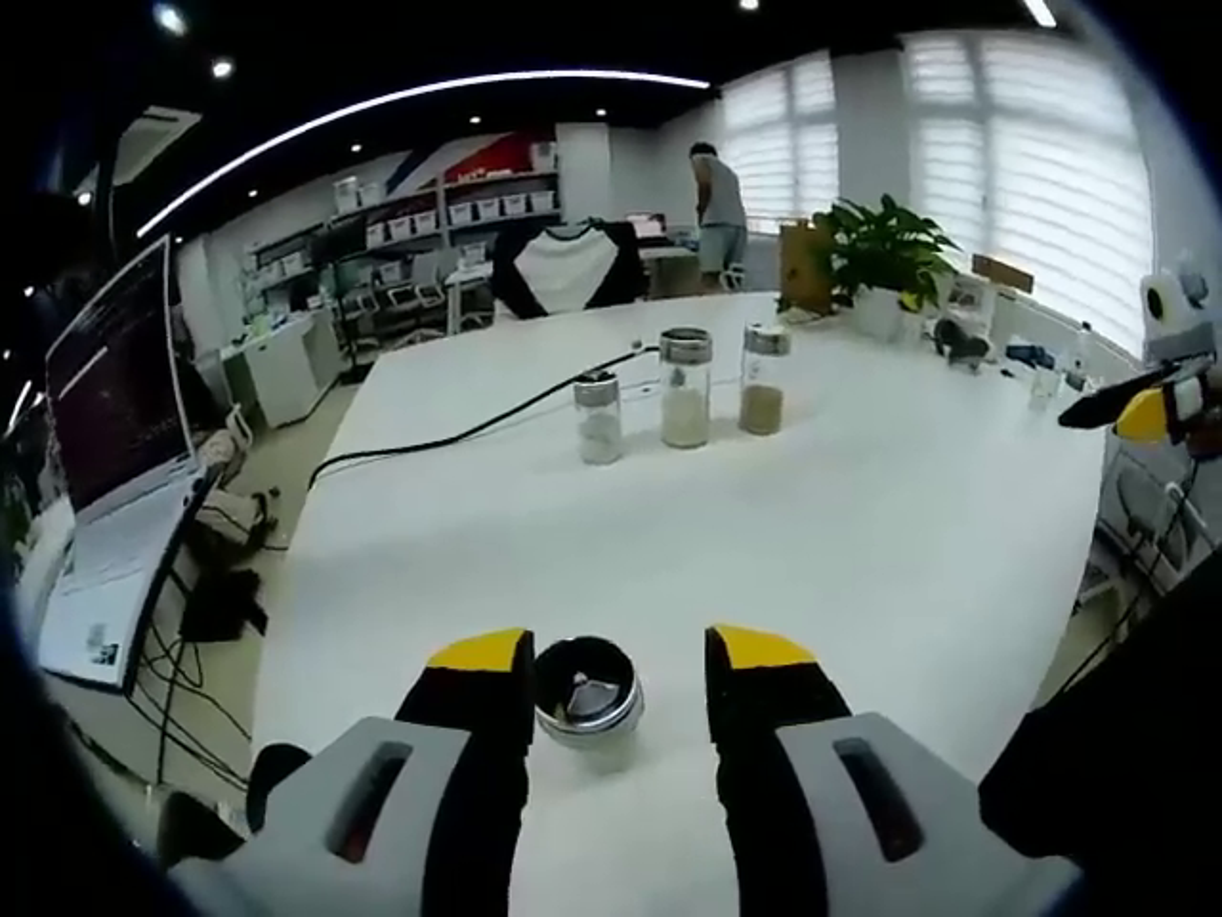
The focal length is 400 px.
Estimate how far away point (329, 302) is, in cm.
280.7
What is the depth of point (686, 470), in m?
0.40
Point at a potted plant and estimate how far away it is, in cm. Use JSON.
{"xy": [884, 266], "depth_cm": 72.0}
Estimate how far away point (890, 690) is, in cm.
18.2
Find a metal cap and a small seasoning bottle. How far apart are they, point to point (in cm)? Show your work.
Metal cap: pixel (684, 344), depth: about 37.8 cm
Small seasoning bottle: pixel (596, 392), depth: about 38.2 cm
Offset in the image plane: about 9.7 cm
Depth offset = 38.2 - 37.8 = 0.4 cm
Straight-line distance = sqrt(offset in the image plane^2 + depth offset^2) = sqrt(9.7^2 + 0.4^2) = 9.7 cm
